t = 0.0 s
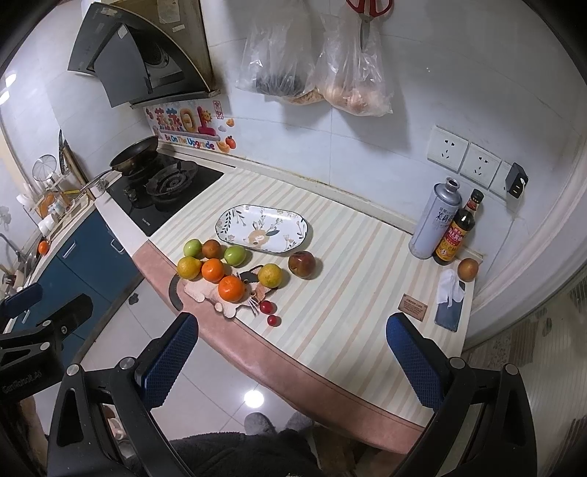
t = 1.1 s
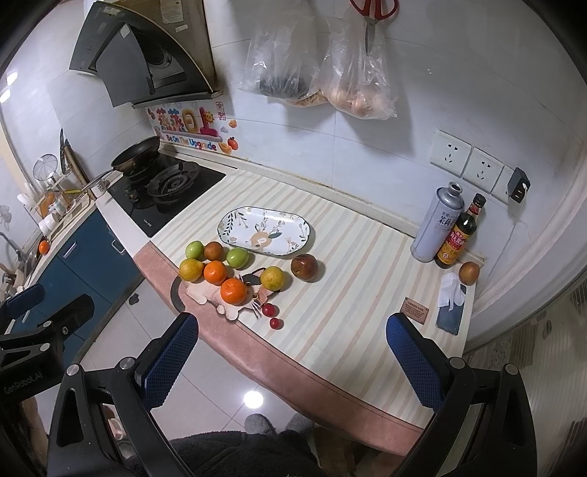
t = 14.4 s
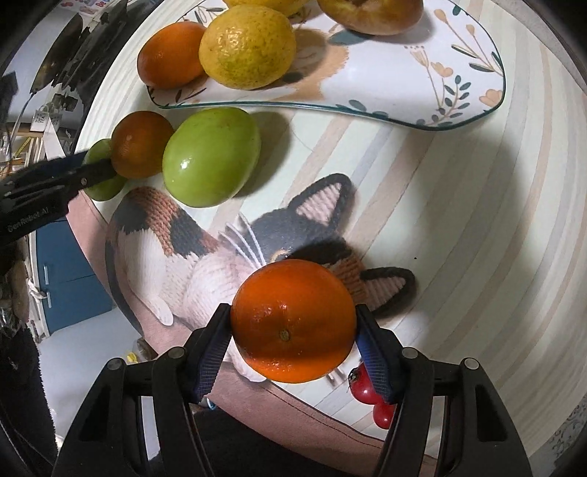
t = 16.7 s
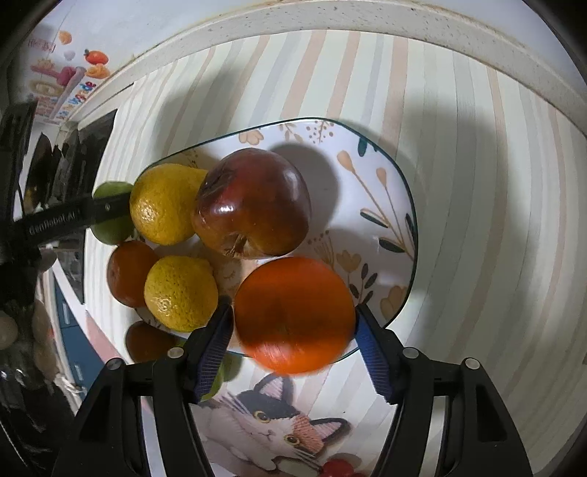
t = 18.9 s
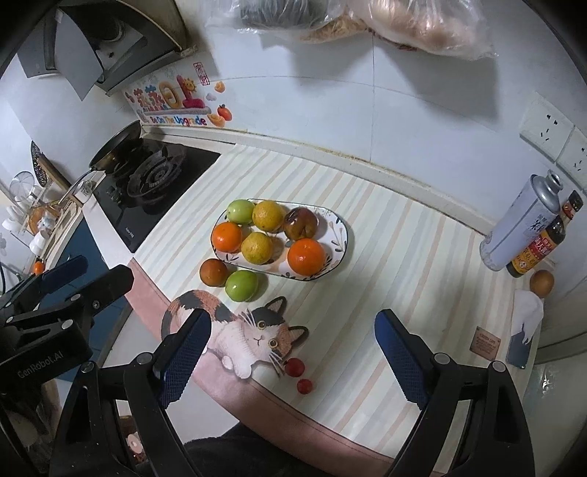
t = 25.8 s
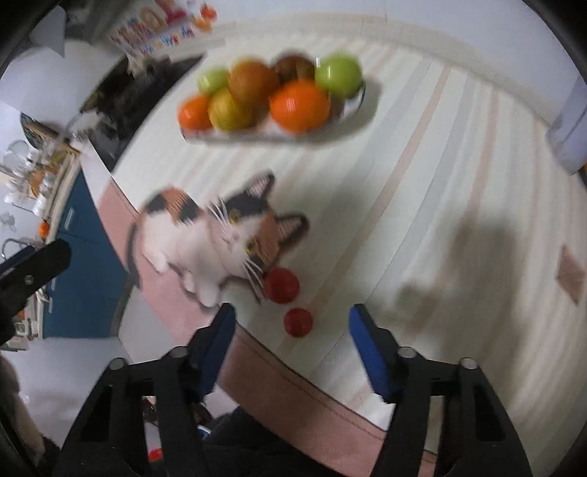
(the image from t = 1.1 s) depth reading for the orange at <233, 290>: 51.4 cm
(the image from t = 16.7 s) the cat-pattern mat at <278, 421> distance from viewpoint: 16.9 cm
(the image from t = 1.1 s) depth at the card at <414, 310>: 49.8 cm
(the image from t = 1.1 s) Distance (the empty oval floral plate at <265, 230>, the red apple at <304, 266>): 20.1 cm
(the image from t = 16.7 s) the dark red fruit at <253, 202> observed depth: 10.1 cm
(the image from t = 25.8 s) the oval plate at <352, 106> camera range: 21.3 cm
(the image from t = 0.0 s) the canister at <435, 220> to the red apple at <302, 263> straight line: 34.6 cm
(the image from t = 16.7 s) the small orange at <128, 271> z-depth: 15.7 cm
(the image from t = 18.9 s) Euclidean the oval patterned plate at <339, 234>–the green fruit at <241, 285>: 20.1 cm
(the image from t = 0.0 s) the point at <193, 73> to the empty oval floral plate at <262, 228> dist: 56.8 cm
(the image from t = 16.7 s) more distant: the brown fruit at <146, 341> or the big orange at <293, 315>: the brown fruit
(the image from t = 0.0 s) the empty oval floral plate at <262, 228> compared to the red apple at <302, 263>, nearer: the red apple
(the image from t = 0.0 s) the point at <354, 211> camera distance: 70.7 cm
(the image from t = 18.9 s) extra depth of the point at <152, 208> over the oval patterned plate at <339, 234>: 17.4 cm
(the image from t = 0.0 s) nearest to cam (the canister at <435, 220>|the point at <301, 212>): the canister at <435, 220>
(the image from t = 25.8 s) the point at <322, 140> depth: 24.2 cm
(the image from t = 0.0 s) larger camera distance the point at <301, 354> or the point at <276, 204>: the point at <276, 204>
